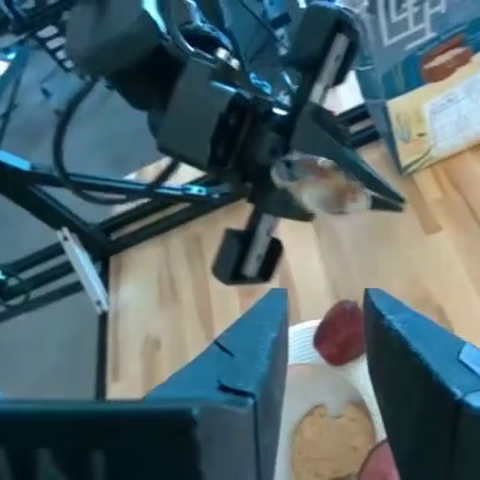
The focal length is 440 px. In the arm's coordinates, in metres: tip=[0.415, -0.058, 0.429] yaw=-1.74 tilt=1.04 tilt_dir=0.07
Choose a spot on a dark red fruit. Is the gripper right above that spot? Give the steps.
Dark red fruit: at (339, 335)
Going straight down, the gripper lands: below the picture
Offset right in the picture ≈ -0.099 m
Offset up in the picture ≈ 0.160 m
Picture right, in the arm's axes = (cos(yaw), sin(yaw)) = (cos(-1.74), sin(-1.74)) = (-0.168, -0.986)
Picture up, in the arm's axes = (-sin(yaw), cos(yaw)) = (0.986, -0.168)
Move = offset right · picture right + offset up · picture up = -0.099 · (-0.168, -0.986) + 0.160 · (0.986, -0.168) = (0.174, 0.071) m
Goal = tip + move = (0.415, -0.058) + (0.174, 0.071) = (0.589, 0.013) m
Length of the move = √(0.174² + 0.071²) = 0.188 m
Lined up (within 0.02 m)? 0.188 ≥ 0.02, so no
